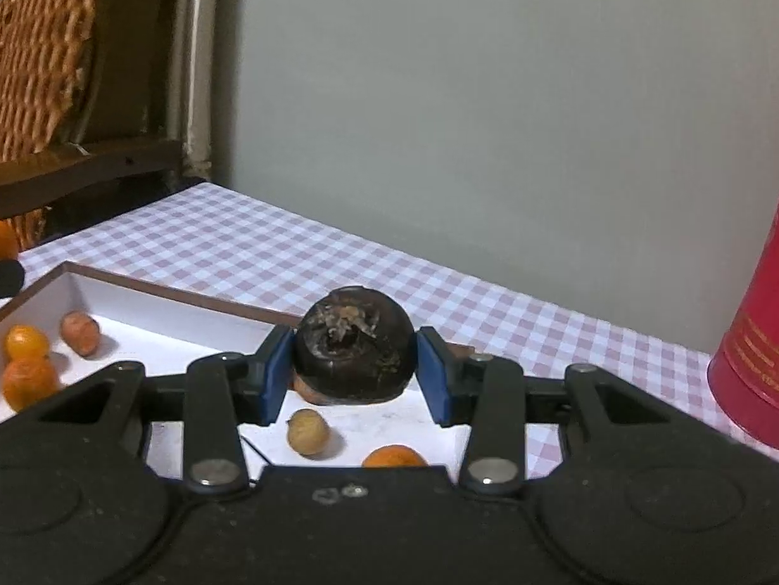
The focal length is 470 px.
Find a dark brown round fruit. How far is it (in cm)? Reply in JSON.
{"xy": [354, 345], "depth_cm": 13.1}
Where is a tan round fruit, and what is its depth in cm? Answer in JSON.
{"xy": [307, 430], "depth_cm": 24.9}
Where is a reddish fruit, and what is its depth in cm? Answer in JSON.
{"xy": [80, 331], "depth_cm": 29.2}
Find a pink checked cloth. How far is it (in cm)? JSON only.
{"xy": [303, 251], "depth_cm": 50.9}
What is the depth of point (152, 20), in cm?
59.4
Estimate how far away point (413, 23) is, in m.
0.499
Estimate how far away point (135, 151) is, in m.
0.584
